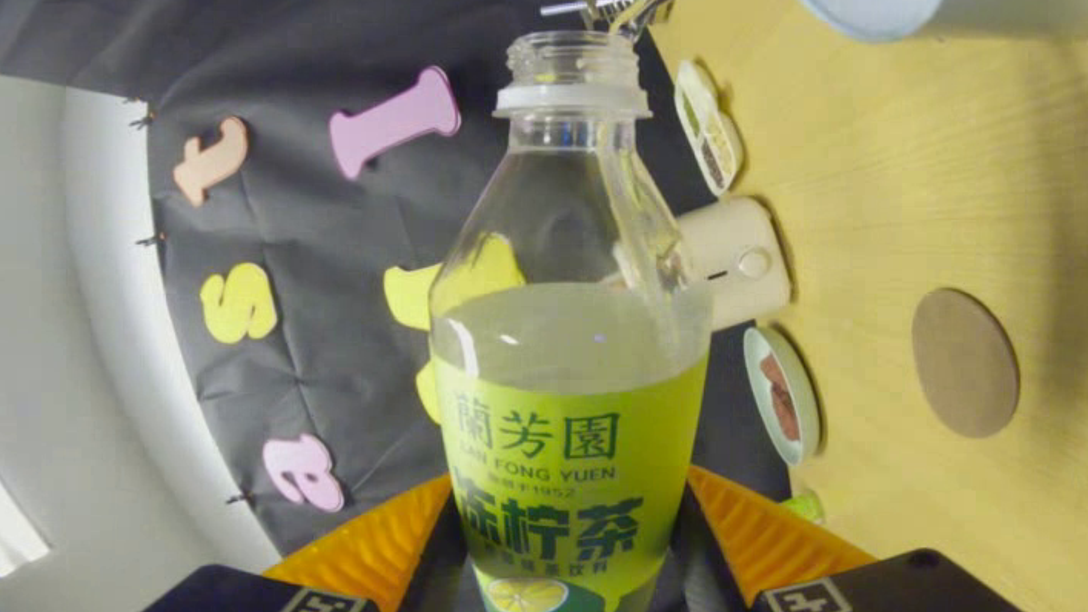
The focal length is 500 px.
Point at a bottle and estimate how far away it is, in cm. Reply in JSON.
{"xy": [567, 305], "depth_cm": 8.7}
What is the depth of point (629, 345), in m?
0.087
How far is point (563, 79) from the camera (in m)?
0.093
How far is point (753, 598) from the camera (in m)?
0.065
